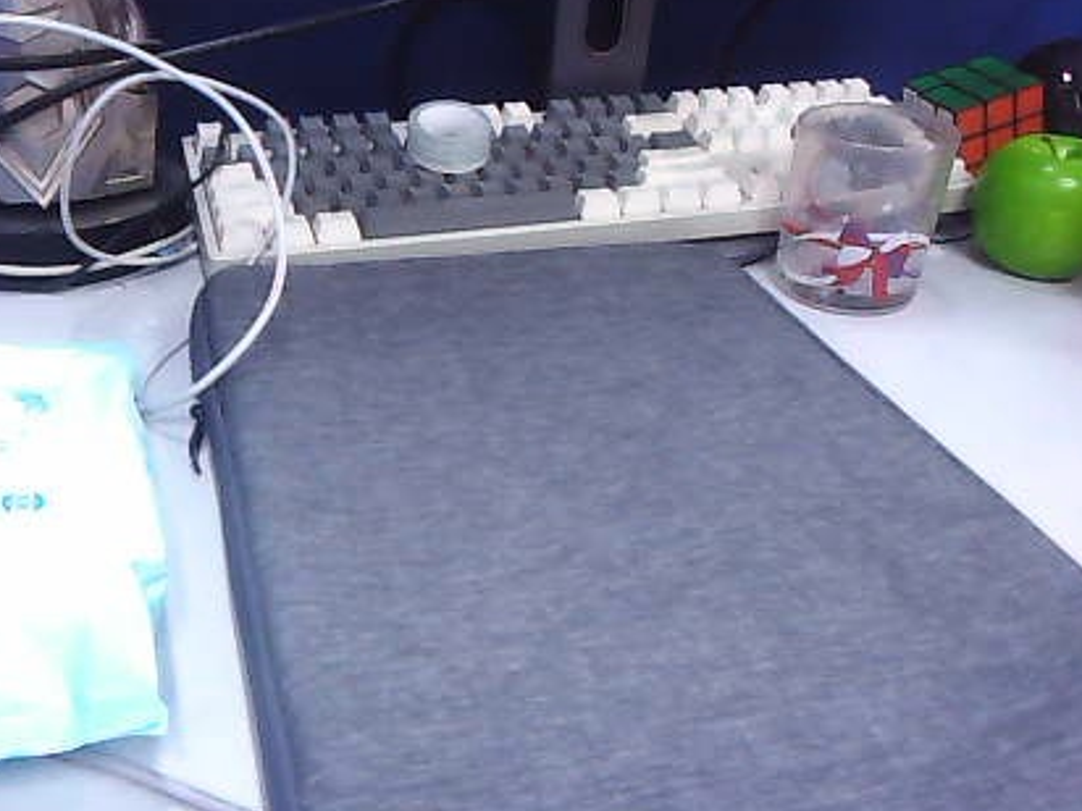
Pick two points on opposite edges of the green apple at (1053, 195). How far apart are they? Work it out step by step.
Real span ≈ 7.8 cm
Endpoints: (1053, 135), (1053, 279)
Apparent span = 279 − 135 = 144 px
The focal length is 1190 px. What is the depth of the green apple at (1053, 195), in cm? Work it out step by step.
Depth = focal length × real span ÷ apparent span = 1190 × 7.8 ÷ 144 = 64.5 cm
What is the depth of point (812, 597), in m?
0.381
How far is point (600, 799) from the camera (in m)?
0.302
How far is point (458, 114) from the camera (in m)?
0.659
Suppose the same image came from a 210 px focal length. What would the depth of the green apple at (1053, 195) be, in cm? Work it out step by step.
Depth = focal length × real span ÷ apparent span = 210 × 7.8 ÷ 144 = 11.4 cm
